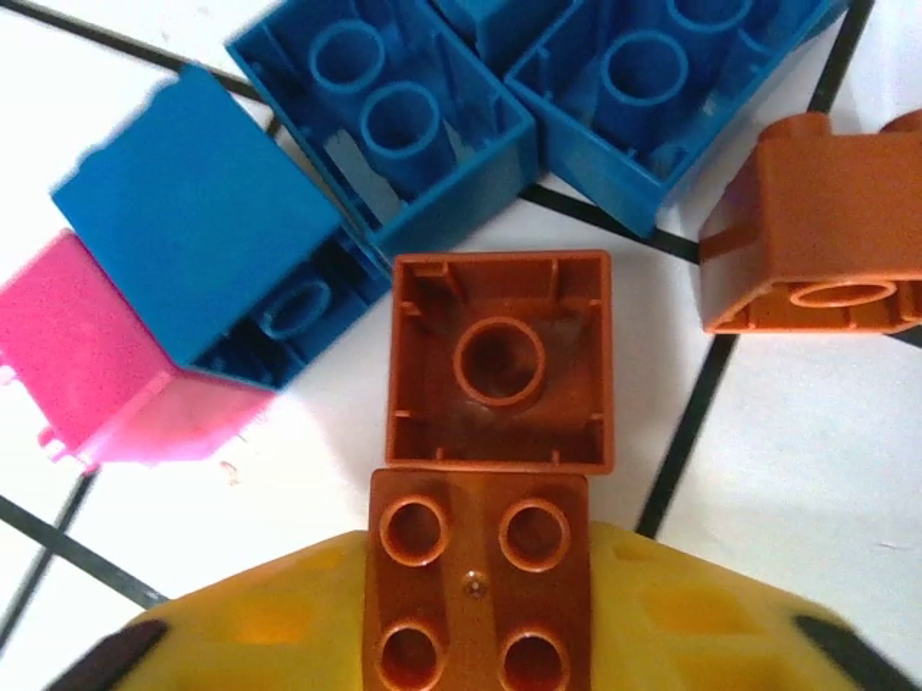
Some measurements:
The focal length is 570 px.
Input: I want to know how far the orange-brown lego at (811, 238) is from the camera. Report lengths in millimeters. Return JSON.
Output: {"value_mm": 70}
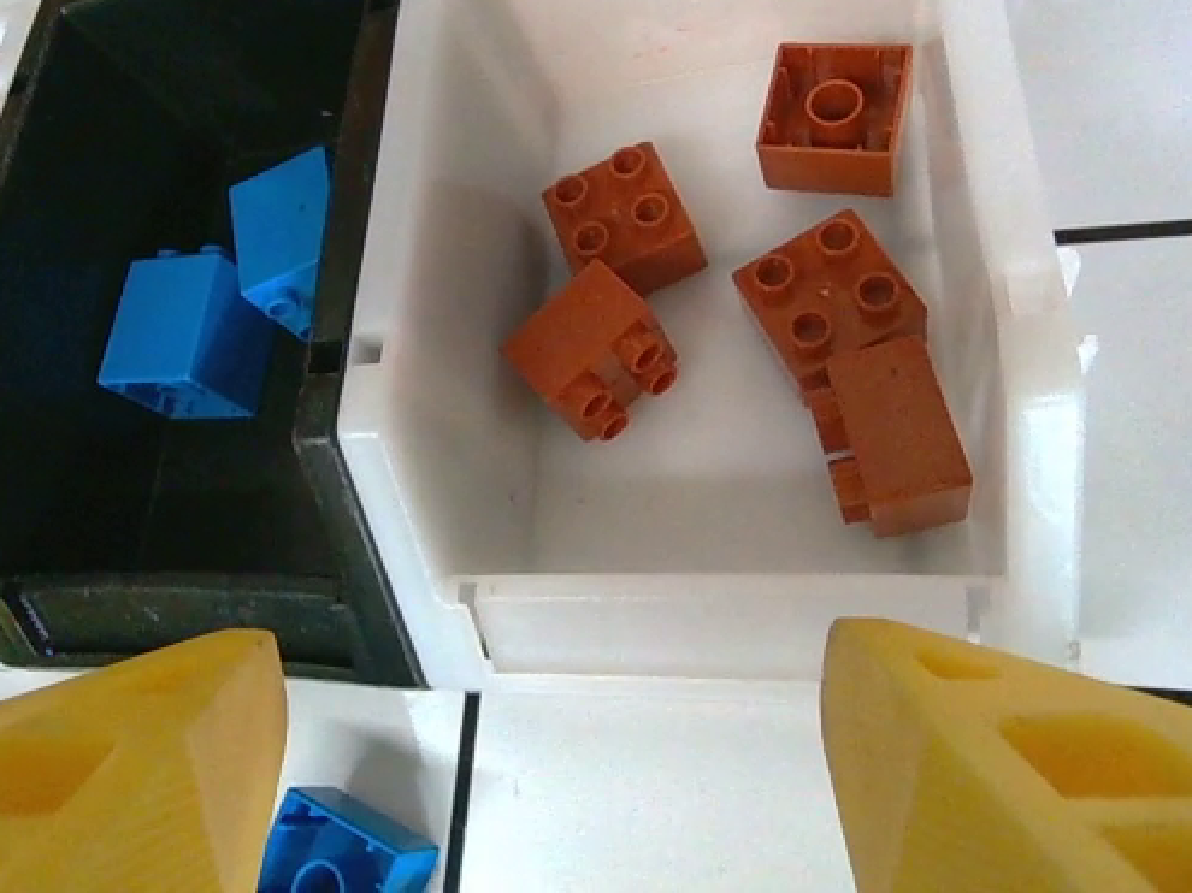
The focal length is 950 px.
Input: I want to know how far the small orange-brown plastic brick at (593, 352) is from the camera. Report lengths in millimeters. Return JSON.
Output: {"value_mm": 212}
